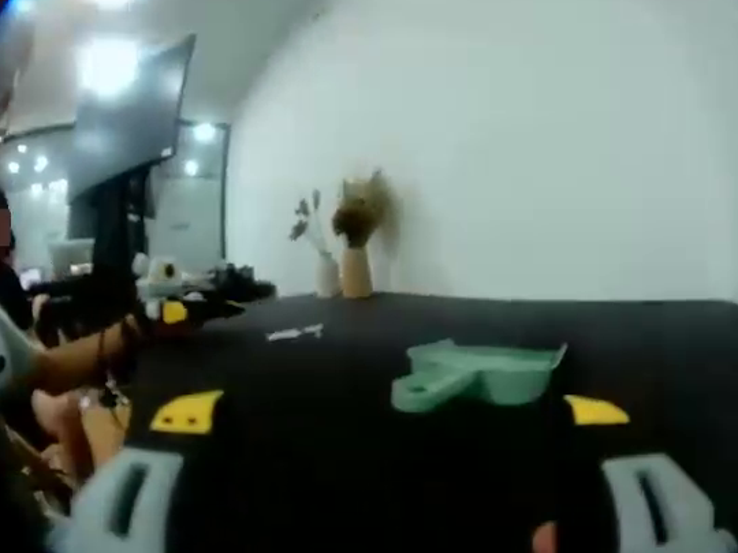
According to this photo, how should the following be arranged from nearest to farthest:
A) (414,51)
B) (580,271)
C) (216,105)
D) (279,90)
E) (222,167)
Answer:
(580,271) < (414,51) < (279,90) < (216,105) < (222,167)

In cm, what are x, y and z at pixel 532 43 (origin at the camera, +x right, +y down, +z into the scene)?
(37.7, -55.9, 42.9)

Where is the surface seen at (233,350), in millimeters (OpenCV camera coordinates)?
(-195, 106, 370)

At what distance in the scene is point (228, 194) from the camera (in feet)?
7.66

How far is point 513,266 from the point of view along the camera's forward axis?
1.909 feet

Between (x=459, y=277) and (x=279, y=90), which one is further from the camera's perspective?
(x=279, y=90)

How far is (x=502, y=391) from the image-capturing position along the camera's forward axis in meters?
0.18

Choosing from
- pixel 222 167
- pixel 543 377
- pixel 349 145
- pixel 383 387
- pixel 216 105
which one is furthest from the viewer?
pixel 222 167

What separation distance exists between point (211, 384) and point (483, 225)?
2.026 feet

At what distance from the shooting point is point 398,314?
55.5 centimetres

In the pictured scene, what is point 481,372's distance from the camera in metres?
0.19

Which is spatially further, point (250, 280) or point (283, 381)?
point (250, 280)

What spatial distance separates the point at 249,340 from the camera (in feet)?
1.37

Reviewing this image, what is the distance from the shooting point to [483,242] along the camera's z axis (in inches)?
25.01

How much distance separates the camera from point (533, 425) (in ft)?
0.49

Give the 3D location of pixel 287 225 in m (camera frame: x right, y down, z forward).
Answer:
(-0.416, -0.254, 1.409)

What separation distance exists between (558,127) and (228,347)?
73.7 cm

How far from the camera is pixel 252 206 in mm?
1818

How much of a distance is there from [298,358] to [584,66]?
774 mm

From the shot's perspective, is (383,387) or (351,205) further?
(351,205)

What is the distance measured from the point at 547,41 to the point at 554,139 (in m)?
0.27

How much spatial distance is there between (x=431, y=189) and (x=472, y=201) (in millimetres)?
132

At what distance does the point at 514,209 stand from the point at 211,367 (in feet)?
2.07
